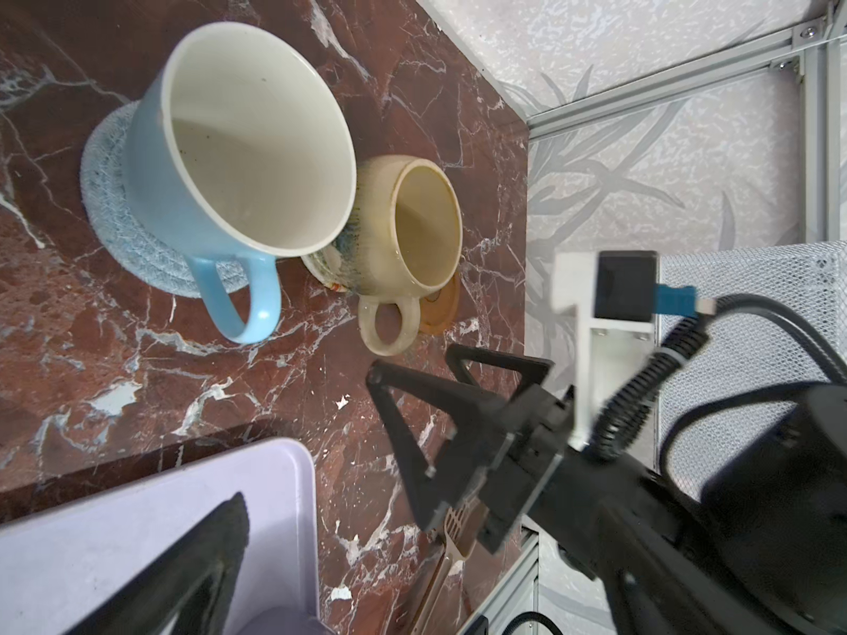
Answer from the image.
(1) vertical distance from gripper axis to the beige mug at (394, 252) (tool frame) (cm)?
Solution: A correction of 1.9cm up.
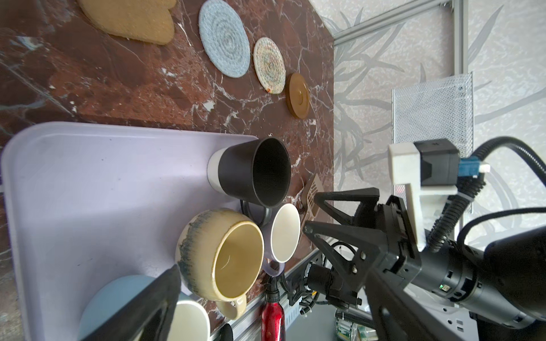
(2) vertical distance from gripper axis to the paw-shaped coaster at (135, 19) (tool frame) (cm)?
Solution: A correction of 13.2cm up.
